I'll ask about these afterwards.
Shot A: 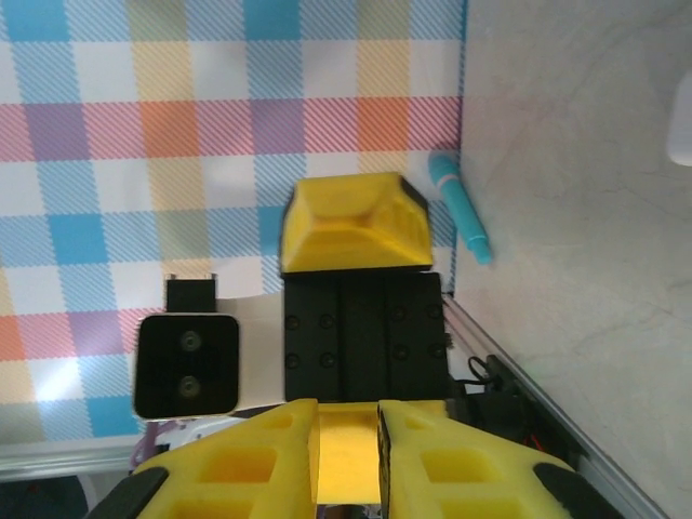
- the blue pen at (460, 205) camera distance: 64 cm
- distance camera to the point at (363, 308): 18 cm
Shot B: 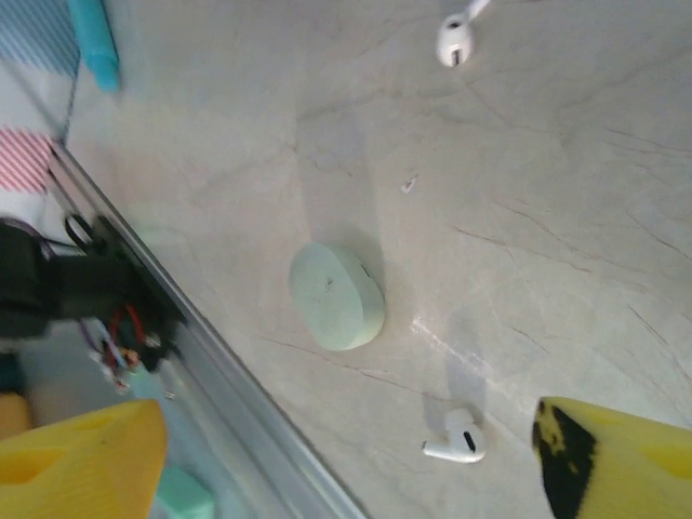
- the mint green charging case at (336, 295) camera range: 21 cm
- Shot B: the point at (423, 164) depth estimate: 21 cm
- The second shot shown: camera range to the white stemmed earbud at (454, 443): 18 cm
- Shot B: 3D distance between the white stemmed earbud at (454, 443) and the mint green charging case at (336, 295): 9 cm
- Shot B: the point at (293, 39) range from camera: 27 cm
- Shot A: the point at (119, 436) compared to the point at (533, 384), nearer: The point at (533, 384)
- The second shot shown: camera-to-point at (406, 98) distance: 21 cm
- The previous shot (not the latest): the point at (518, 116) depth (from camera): 50 cm
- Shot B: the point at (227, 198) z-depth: 31 cm
